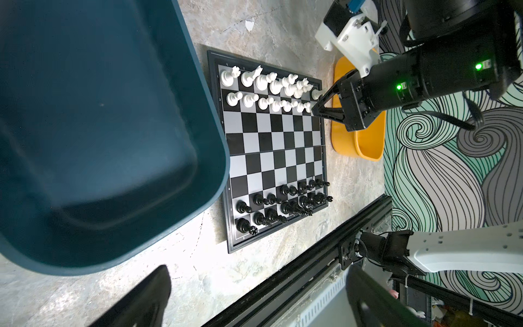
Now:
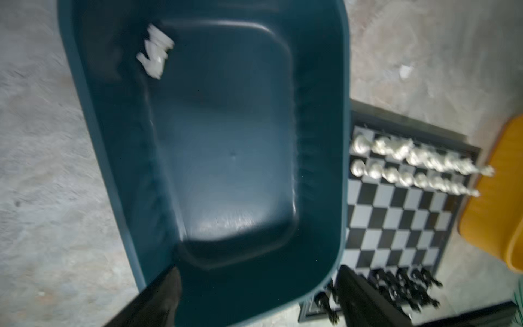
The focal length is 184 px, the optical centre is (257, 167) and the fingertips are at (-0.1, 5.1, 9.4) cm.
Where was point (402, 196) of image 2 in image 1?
[278, 121]
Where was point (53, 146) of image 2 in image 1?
out of view
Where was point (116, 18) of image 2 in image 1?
out of view
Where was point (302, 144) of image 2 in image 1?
[173, 82]
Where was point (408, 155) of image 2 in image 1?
[270, 86]
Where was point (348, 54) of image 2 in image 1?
out of view
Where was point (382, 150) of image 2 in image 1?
[246, 81]
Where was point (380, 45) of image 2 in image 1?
[221, 3]
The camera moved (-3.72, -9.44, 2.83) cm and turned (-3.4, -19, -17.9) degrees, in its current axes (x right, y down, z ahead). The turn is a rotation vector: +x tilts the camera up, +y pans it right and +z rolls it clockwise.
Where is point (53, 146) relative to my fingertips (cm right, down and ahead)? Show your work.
Same point in image 1: out of view, so can't triangulate
Estimated depth ≈ 14.4 cm
Right of the camera = (x − centre x) × depth / focal length = (53 − 257) × 14.4 / 184 = -16.0 cm
Down from the camera = (y − centre y) × depth / focal length = (146 − 167) × 14.4 / 184 = -1.6 cm
Offset = (right, down, depth) − fingertips = (-16.0, -1.6, 14.4) − (-0.1, 5.1, 9.4) = (-15.9, -6.7, 5.0) cm
Would the fingertips close on that exact spot? no
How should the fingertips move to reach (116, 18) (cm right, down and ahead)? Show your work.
Same point in image 1: out of view, so can't triangulate
Estimated depth ≈ 11.1 cm
Right of the camera ≈ -8.6 cm
Down from the camera ≈ -8.5 cm
Offset = (right, down, depth) − fingertips = (-8.6, -8.5, 11.1) − (-0.1, 5.1, 9.4) = (-8.5, -13.6, 1.7) cm
Would the fingertips close on that exact spot? no
